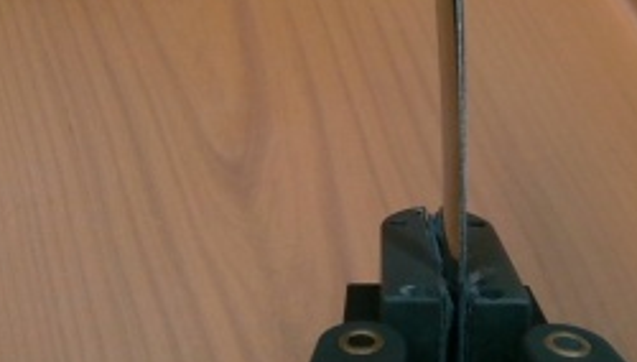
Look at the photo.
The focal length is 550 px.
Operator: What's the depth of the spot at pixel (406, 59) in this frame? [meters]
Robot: Maybe 0.169m.
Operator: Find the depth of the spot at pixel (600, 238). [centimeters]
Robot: The depth is 14.2cm.
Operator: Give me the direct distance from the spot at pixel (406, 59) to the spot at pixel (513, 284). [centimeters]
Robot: Around 10.7cm, point to point.
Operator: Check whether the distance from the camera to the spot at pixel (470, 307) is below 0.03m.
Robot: nope
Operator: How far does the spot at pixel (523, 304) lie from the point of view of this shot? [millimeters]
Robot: About 72mm.
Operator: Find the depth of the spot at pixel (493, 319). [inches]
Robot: Somewhere near 2.8in.
